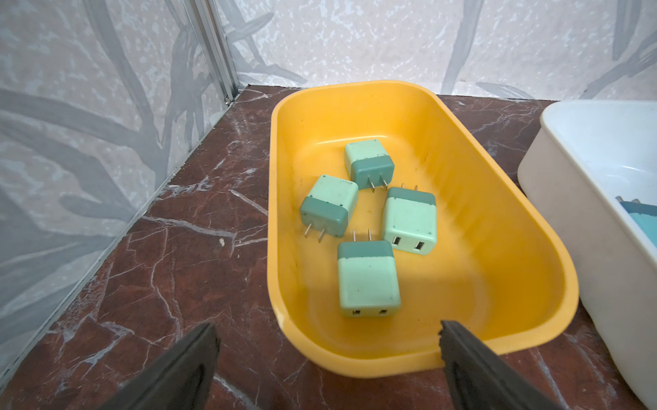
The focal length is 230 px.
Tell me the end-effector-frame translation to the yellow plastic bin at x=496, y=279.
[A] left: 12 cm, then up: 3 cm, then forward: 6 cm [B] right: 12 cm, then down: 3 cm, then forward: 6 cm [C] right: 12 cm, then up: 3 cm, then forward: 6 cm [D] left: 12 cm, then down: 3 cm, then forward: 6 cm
B

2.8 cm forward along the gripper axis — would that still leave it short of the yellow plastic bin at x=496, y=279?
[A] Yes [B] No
A

